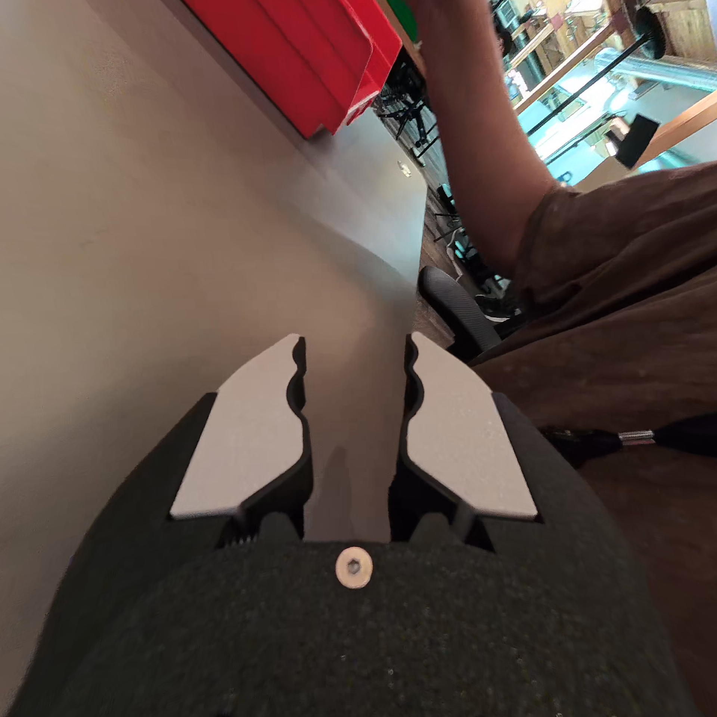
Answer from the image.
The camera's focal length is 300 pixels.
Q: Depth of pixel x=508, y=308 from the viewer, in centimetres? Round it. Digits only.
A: 272
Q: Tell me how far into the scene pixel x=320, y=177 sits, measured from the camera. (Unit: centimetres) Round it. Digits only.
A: 32
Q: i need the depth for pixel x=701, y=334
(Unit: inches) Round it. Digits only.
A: 8
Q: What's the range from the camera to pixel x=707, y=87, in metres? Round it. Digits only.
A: 3.33
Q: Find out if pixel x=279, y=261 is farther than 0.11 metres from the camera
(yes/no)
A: yes
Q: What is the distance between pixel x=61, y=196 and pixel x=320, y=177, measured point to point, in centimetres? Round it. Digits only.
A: 23
